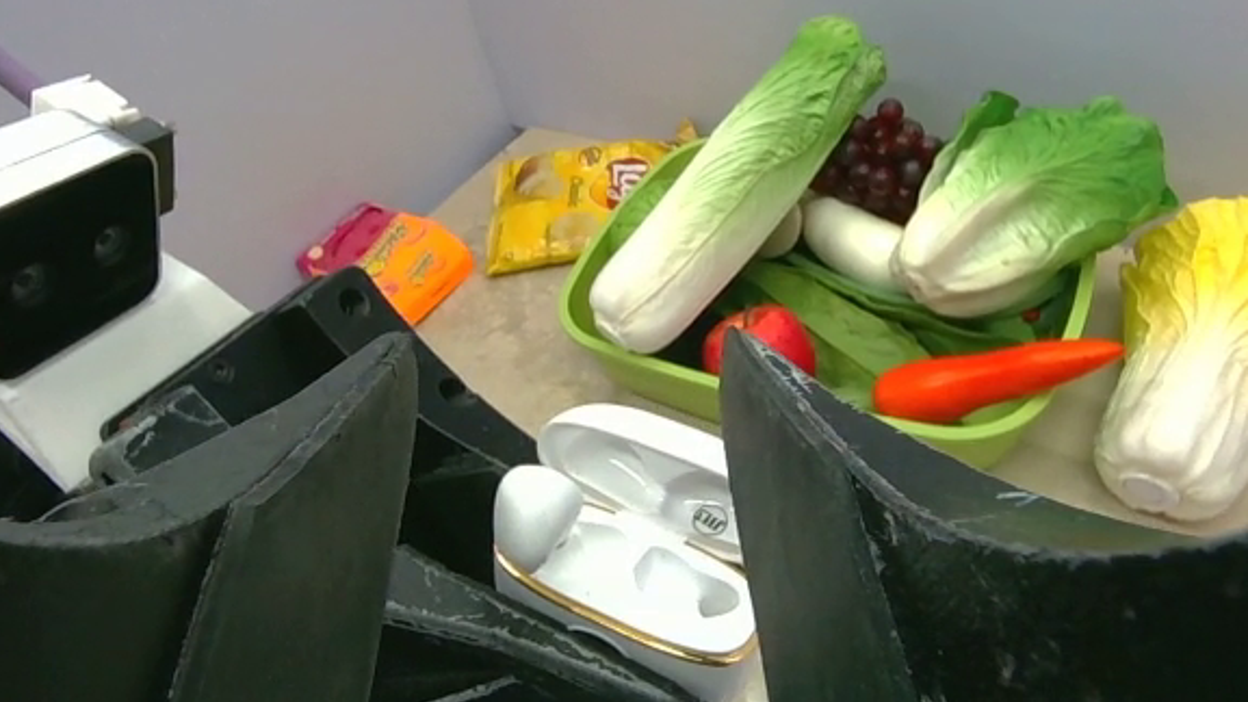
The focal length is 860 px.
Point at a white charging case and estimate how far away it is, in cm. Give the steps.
Position in the image: (638, 579)
Endpoints: (599, 638), (710, 435)
Size in the image = √((710 - 599)² + (638 - 435)²) = 231 px
Real size ≈ 4.2 cm
Depth = focal length · real size / size in the image = 860 · 4.2 / 231 = 15.6 cm
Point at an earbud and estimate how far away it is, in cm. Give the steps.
Position in the image: (538, 505)
Endpoints: (510, 559), (554, 470)
Size in the image = √((554 - 510)² + (559 - 470)²) = 99 px
Real size ≈ 1.8 cm
Depth = focal length · real size / size in the image = 860 · 1.8 / 99 = 15.6 cm
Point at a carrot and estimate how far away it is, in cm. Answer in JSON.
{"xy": [941, 391], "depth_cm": 51.1}
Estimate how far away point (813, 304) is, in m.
0.62
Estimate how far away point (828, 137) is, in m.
0.62
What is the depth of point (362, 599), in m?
0.11
